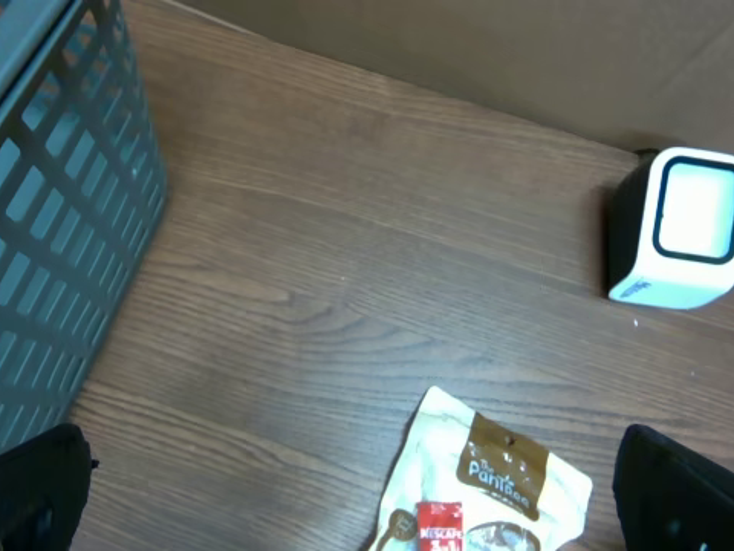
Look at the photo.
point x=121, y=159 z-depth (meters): 0.306
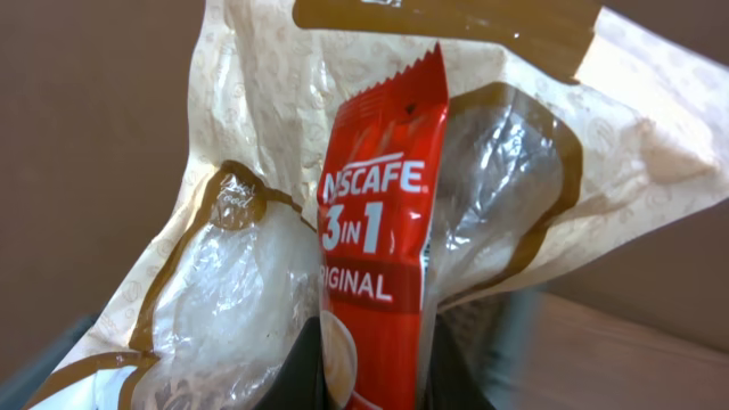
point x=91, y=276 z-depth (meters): 0.386
